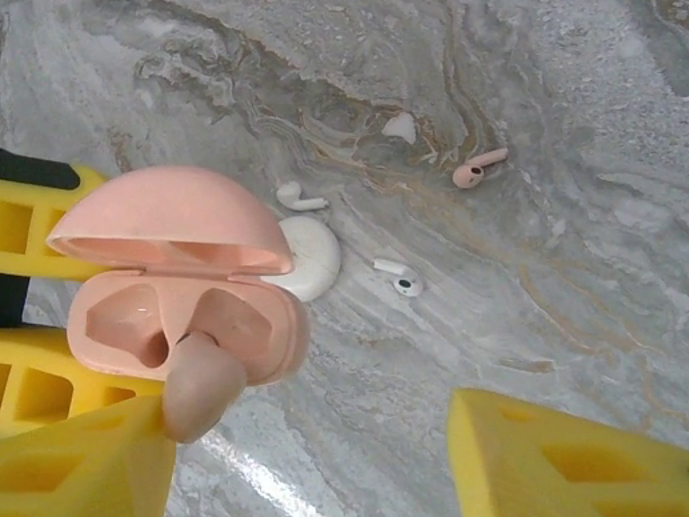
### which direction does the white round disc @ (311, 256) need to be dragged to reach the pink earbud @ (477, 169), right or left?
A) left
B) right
B) right

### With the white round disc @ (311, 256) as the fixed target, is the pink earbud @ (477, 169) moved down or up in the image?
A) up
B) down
B) down

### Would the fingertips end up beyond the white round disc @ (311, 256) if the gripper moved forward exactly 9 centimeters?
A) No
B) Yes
A) No

